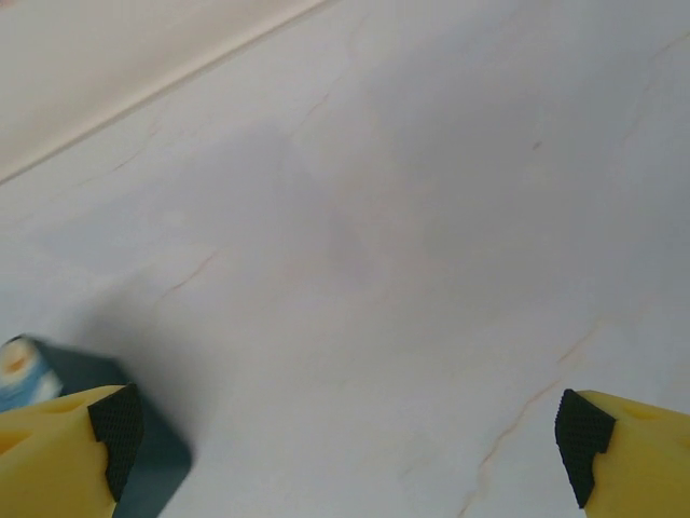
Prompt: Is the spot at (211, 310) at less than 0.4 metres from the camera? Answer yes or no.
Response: Yes.

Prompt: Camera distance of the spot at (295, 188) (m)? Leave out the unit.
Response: 0.342

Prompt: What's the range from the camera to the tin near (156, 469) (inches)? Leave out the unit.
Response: 9.9

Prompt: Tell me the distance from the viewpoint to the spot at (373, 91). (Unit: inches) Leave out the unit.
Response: 14.0

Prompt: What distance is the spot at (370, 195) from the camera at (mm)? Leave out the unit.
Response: 316

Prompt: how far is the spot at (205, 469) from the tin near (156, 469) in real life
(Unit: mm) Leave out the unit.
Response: 34

